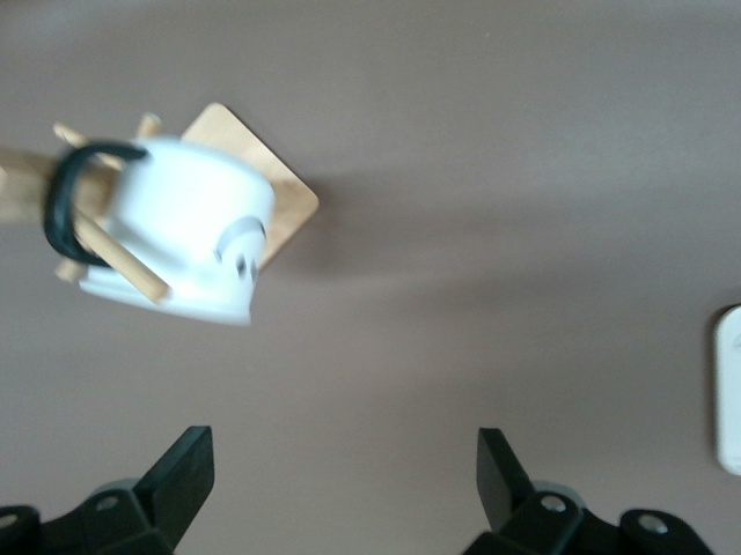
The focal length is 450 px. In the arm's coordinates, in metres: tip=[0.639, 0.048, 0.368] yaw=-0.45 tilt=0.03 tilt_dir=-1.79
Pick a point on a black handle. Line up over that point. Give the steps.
Black handle: pixel (58, 211)
Where the gripper would land: (364, 299)
Offset right in the picture ≈ -0.135 m
Offset up in the picture ≈ 0.093 m
Picture right, in the arm's axes = (cos(yaw), sin(yaw)) = (cos(-0.45), sin(-0.45)) = (0.900, -0.435)
Picture up, in the arm's axes = (-sin(yaw), cos(yaw)) = (0.435, 0.900)
Move = offset right * picture right + offset up * picture up = -0.135 * (0.900, -0.435) + 0.093 * (0.435, 0.900) = (-0.081, 0.142) m
New position = tip + move = (0.639, 0.048) + (-0.081, 0.142) = (0.558, 0.190) m
Distance to move = sqrt((-0.081)^2 + 0.142^2) = 0.163 m
Lined up before the move (within 0.02 m)? 0.163 >= 0.02, so no
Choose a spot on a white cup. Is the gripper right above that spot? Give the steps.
White cup: pixel (191, 207)
Where the gripper would land: (364, 299)
Offset right in the picture ≈ -0.085 m
Offset up in the picture ≈ 0.095 m
Picture right, in the arm's axes = (cos(yaw), sin(yaw)) = (cos(-0.45), sin(-0.45)) = (0.900, -0.435)
Picture up, in the arm's axes = (-sin(yaw), cos(yaw)) = (0.435, 0.900)
Move = offset right * picture right + offset up * picture up = -0.085 * (0.900, -0.435) + 0.095 * (0.435, 0.900) = (-0.035, 0.122) m
New position = tip + move = (0.639, 0.048) + (-0.035, 0.122) = (0.604, 0.170) m
Distance to move = sqrt((-0.035)^2 + 0.122^2) = 0.127 m
Lined up (within 0.02 m)? 0.127 >= 0.02, so no
